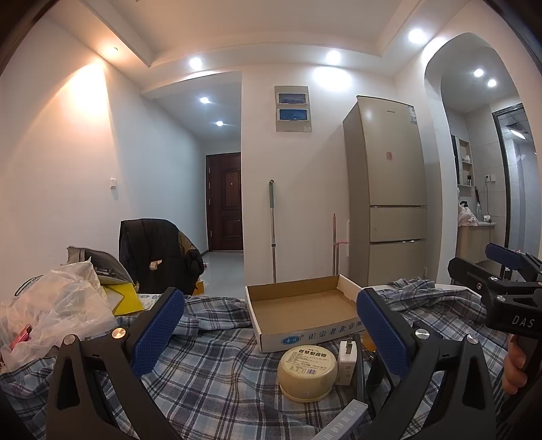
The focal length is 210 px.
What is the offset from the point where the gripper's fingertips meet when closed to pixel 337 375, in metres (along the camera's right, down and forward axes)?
(0.082, 0.146, 0.070)

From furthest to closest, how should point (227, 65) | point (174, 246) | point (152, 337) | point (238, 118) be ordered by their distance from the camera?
point (238, 118) → point (227, 65) → point (174, 246) → point (152, 337)

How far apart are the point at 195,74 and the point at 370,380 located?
2554 millimetres

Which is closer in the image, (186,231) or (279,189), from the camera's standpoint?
(279,189)

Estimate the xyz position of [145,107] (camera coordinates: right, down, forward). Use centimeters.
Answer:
(-155.2, -149.9, 190.5)

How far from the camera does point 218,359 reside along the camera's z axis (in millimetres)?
267

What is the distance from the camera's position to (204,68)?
164.4cm

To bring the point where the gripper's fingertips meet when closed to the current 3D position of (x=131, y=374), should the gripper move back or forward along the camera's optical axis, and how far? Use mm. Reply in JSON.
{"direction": "back", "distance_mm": 89}

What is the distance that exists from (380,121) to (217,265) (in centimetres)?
314.4

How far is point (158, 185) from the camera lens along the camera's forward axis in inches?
98.15

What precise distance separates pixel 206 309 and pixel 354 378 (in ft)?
1.02

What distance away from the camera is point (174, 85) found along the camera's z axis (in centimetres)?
175.2

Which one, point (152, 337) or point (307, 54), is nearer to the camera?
point (152, 337)

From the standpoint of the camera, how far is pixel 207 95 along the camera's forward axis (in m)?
2.23

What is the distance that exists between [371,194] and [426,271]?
101.6 cm

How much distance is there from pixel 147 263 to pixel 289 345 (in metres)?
1.36

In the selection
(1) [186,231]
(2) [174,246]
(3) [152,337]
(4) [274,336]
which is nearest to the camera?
(3) [152,337]

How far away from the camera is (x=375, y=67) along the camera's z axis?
59.34 inches

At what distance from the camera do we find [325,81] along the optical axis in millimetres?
1657

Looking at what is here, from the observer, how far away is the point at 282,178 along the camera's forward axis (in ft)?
5.79

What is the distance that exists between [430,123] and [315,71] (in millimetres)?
1232

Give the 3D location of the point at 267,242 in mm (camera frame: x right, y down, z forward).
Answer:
(-30, 118, 1805)

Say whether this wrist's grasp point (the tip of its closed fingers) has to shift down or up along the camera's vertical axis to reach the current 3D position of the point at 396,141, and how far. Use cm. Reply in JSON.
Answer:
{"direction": "up", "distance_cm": 66.6}

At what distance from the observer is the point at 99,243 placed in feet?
4.55

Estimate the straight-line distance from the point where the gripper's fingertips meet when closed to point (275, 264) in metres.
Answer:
1.70

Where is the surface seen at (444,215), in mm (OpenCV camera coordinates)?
(1476, -114, 1306)

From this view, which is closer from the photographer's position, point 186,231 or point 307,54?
point 307,54
